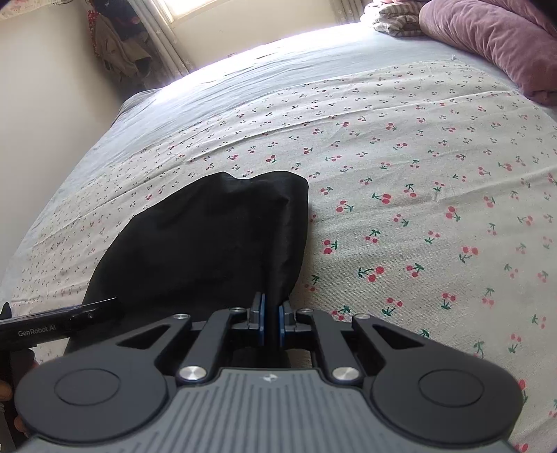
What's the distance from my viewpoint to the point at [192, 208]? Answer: The point at [192, 208] sits about 23 cm away.
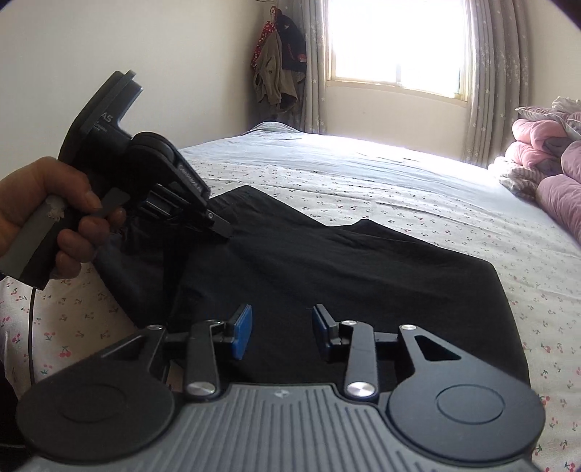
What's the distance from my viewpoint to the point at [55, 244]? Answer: The point at [55, 244] sits about 17 cm away.
